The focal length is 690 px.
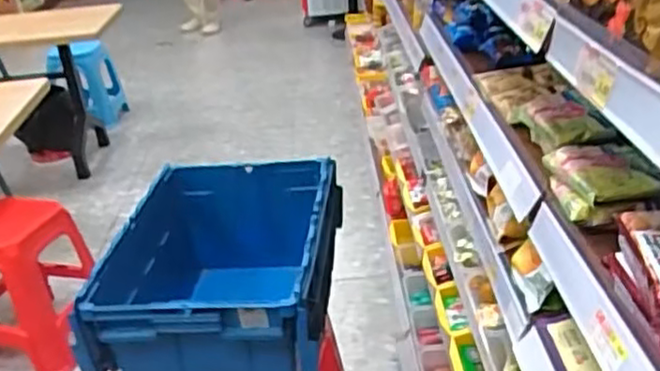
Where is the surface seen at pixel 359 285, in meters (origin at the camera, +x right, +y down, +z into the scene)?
(0.113, 0.390, 2.622)

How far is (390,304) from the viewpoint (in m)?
2.435

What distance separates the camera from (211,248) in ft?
6.025

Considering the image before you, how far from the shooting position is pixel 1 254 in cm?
219.5

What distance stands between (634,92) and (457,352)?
97.1 centimetres

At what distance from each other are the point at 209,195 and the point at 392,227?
92.4 cm

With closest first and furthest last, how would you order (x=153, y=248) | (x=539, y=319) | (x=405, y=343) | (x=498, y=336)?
(x=539, y=319) → (x=498, y=336) → (x=153, y=248) → (x=405, y=343)

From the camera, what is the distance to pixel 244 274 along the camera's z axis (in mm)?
1856

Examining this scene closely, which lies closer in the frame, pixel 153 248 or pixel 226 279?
pixel 153 248

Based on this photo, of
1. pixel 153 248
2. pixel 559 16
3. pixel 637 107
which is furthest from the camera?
pixel 153 248

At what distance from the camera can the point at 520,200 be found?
0.860 metres

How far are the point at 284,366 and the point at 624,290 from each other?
798 millimetres

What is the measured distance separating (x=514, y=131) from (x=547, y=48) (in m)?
0.269

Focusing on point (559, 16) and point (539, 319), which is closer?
point (559, 16)

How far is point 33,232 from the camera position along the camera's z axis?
2265 mm

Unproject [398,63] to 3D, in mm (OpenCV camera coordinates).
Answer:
(229, -398, 2345)

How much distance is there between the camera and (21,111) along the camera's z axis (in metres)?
2.691

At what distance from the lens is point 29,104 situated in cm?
273.3

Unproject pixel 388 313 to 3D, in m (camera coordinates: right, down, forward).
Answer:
(0.204, 0.453, 2.374)

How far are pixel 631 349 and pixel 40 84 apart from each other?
2643mm

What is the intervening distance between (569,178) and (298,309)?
58.0 cm

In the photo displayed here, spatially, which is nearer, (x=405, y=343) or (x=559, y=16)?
(x=559, y=16)

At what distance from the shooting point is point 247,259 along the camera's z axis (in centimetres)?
183.9
